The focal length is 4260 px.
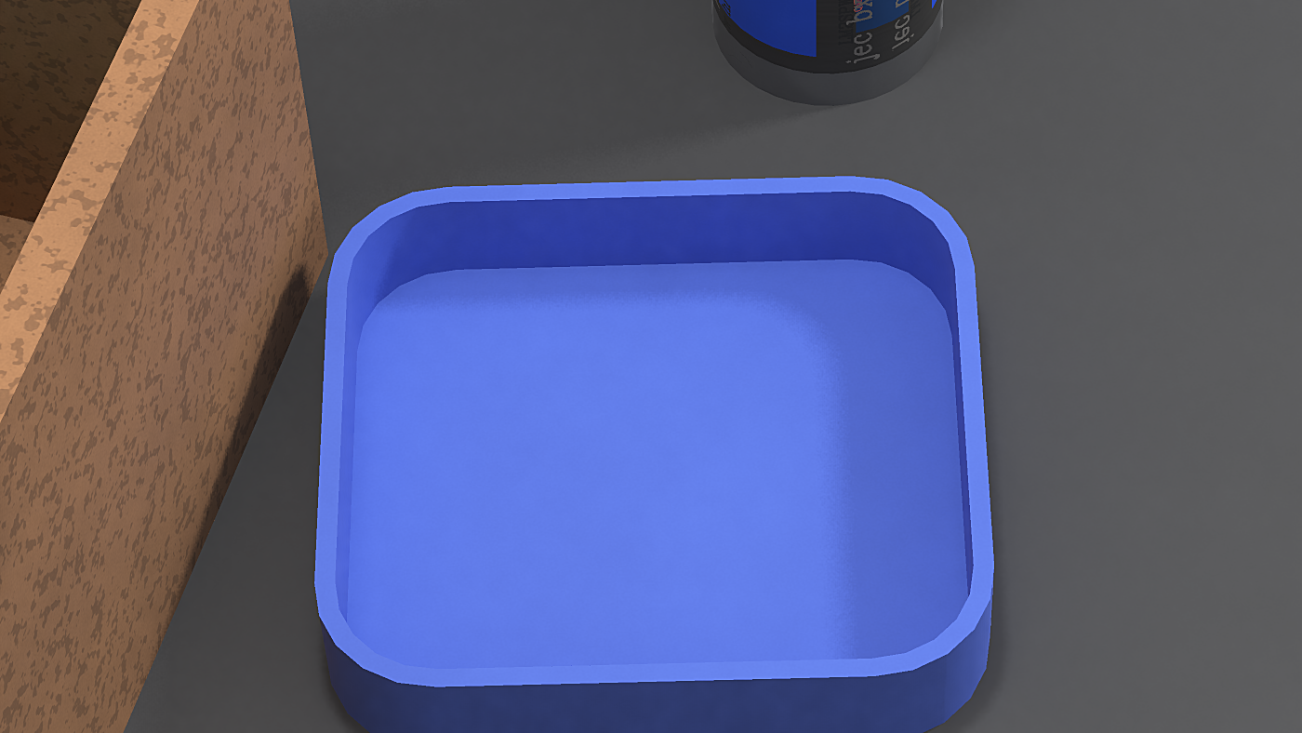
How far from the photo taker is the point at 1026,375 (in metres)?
1.204

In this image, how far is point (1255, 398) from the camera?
1.197 metres

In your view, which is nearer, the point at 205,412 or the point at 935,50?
the point at 205,412

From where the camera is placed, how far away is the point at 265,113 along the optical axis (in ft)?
3.764

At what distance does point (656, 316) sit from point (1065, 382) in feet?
0.387

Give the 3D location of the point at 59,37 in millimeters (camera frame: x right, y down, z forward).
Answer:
(-162, -90, 1166)

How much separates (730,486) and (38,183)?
0.221 metres

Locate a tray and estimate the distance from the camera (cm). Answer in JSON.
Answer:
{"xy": [655, 460], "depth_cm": 118.7}

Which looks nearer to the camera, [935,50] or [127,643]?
[127,643]

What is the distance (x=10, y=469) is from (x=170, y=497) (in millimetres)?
131

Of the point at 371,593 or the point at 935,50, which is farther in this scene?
the point at 935,50

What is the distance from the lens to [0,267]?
4.050ft

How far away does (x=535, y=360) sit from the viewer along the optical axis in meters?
1.209

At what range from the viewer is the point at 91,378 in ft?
3.461

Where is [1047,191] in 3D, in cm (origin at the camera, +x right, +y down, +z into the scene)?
(11.6, -5.1, 124.2)

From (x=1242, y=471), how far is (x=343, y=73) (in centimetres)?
29.7

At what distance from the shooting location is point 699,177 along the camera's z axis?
124.9 centimetres

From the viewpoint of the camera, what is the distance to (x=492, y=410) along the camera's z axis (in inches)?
47.21
